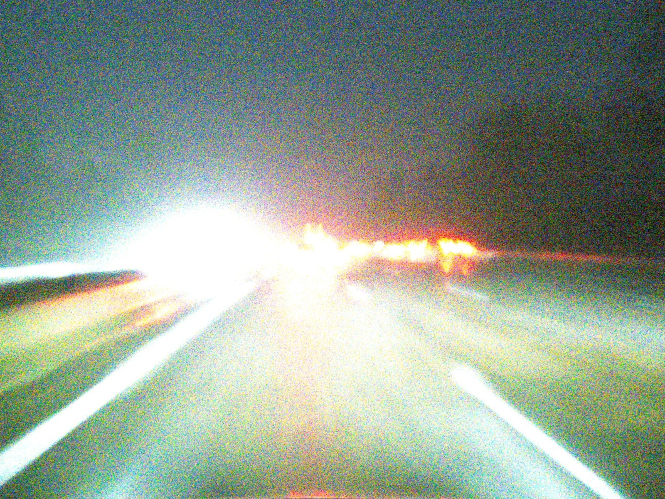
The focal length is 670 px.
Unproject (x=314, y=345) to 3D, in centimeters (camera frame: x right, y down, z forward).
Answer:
(-28, 141, 1029)

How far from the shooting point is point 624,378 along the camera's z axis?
7.91m

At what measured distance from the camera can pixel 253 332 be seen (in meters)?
11.8

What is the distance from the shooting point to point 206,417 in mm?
5938

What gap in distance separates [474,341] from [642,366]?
285 cm

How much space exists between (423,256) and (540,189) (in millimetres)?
15020

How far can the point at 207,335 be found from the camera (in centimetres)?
1138

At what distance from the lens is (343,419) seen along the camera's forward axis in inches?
240

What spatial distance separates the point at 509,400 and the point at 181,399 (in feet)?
10.7

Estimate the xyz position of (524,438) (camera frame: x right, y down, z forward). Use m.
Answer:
(1.63, 1.53, 5.76)

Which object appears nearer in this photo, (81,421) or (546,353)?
(81,421)

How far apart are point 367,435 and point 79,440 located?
2.30 meters

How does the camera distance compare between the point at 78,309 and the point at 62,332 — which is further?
the point at 78,309

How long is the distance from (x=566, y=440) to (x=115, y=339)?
762cm

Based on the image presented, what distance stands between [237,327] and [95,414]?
652cm

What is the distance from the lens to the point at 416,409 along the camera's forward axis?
638 cm

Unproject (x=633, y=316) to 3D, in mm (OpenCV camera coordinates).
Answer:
(6544, 1392, 14792)

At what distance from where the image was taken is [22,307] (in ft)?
26.4

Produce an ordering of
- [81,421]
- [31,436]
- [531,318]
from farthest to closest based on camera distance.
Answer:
[531,318]
[81,421]
[31,436]

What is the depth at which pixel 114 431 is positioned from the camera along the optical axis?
551 centimetres

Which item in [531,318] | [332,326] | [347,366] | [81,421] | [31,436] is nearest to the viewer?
[31,436]

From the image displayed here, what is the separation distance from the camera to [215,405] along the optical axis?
21.1 ft

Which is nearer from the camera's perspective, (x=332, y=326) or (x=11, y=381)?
(x=11, y=381)
